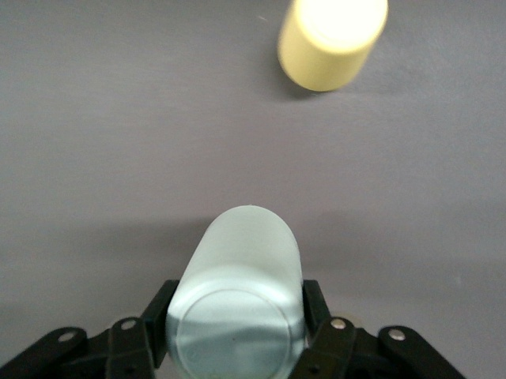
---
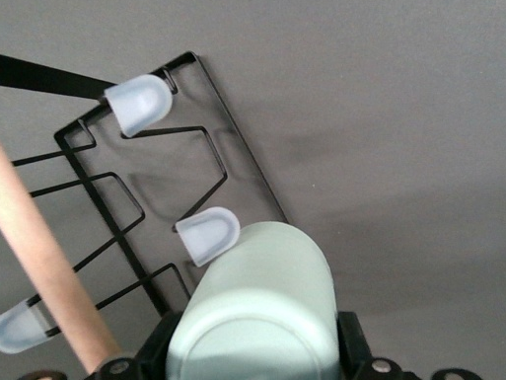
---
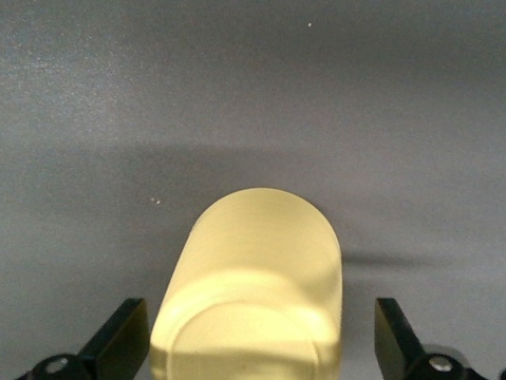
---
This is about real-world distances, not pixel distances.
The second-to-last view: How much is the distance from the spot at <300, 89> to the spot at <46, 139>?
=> about 208 millimeters
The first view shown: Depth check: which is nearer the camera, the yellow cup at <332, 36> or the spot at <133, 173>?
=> the yellow cup at <332, 36>
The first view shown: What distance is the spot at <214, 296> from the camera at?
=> about 112 millimeters
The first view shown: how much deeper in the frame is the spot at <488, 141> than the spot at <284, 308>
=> about 162 millimeters
